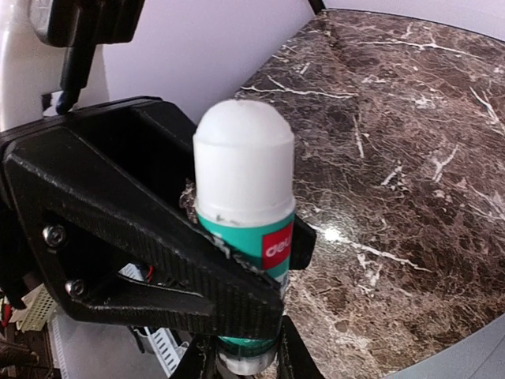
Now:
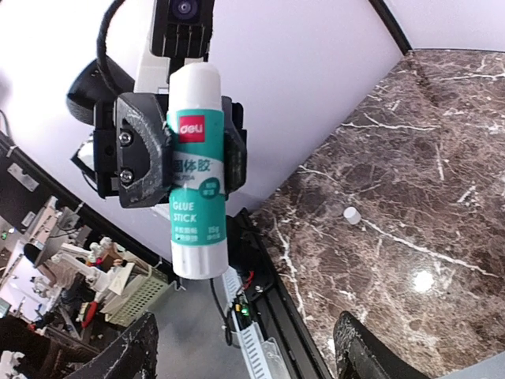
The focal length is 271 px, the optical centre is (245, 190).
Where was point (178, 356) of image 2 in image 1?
[96, 363]
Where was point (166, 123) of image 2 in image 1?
moved
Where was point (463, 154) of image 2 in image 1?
[386, 128]
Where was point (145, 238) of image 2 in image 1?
hidden
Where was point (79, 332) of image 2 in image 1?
[2, 331]
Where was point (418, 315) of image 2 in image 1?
[344, 315]
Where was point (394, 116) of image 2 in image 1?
[304, 80]
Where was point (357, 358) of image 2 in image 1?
on the gripper
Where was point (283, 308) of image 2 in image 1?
hidden
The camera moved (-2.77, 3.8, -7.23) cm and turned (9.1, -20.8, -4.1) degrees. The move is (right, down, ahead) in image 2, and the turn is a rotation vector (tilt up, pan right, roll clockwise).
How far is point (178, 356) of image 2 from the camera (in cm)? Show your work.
Same point in image 1: (96, 363)
Lens distortion: too large to triangulate
Estimated depth ≈ 53.2 cm
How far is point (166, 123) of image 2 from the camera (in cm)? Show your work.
Same point in image 1: it moved, so can't triangulate
Estimated depth ≈ 10.3 cm
